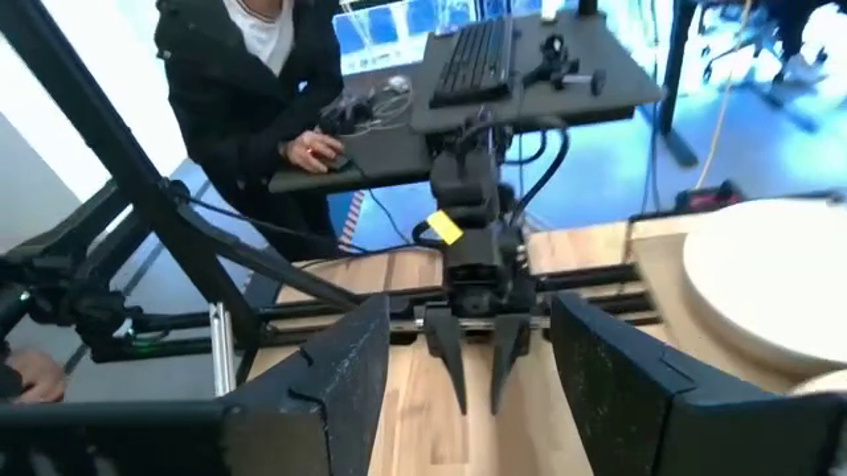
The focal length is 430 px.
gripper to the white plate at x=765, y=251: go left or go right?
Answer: right
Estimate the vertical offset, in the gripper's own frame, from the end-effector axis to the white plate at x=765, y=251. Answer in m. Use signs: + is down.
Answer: 0.091
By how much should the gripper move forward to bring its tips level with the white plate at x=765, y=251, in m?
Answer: 0.262
